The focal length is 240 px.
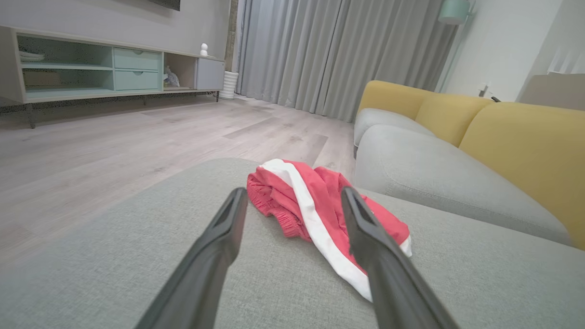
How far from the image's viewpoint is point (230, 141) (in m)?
1.675

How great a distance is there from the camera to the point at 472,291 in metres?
0.245

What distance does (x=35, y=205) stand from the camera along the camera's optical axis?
2.422 ft

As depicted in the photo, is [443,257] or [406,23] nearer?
[443,257]

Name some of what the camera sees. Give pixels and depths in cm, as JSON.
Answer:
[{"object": "low cabinet", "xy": [114, 69], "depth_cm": 159.6}, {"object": "garment", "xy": [321, 199], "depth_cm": 28.5}]

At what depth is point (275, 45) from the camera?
3569mm

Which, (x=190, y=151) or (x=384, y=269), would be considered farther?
(x=190, y=151)

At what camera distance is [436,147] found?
114.4 cm

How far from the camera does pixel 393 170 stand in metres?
0.739

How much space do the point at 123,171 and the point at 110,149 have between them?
0.912 ft

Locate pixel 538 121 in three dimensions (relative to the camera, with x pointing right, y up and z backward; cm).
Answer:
(101.8, 18.1, -93.6)

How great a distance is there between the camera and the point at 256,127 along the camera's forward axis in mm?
2203

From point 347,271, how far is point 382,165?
627 mm

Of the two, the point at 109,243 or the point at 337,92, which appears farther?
the point at 337,92

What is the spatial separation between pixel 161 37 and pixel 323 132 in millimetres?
1830

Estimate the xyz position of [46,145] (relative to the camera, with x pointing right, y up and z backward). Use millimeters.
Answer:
(-1198, 94, -1101)

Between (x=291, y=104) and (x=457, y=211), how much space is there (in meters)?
3.332

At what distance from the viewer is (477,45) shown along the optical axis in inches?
91.50
